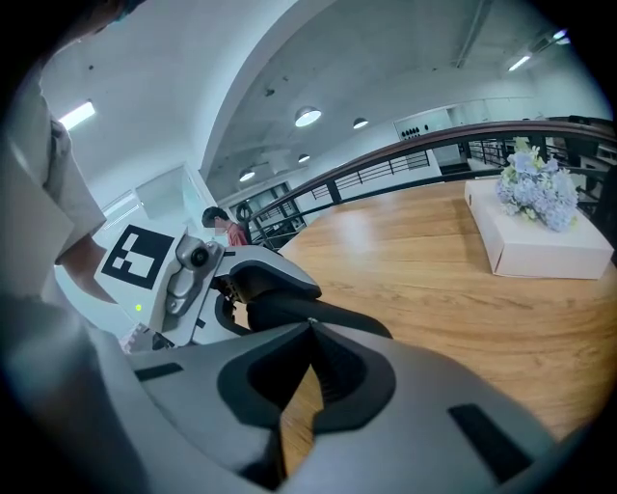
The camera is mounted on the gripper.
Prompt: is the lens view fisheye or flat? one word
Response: Fisheye

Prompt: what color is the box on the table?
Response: white, maybe slightly pinkish

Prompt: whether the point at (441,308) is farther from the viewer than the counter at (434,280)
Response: No.

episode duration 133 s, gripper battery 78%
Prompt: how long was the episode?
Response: 133 s

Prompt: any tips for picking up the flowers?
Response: Grip them gently and low down so the petals don't get crushed.

